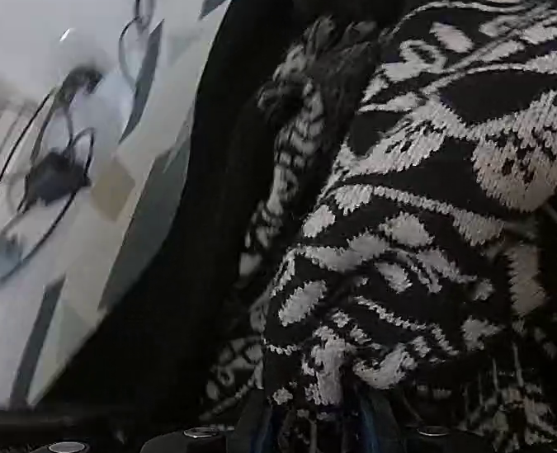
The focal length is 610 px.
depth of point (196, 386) about 252 mm
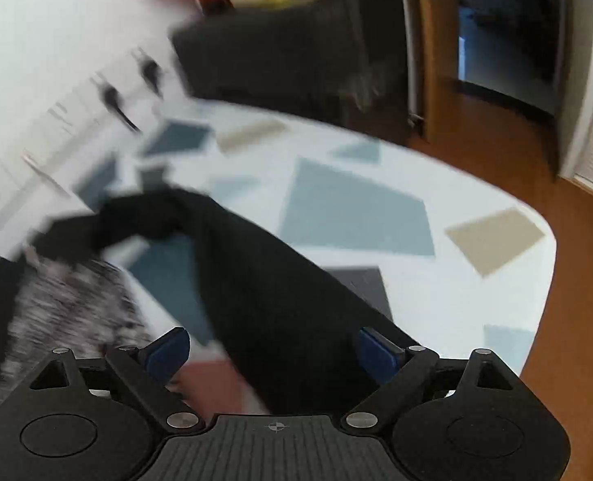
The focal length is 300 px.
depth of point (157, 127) about 477 mm
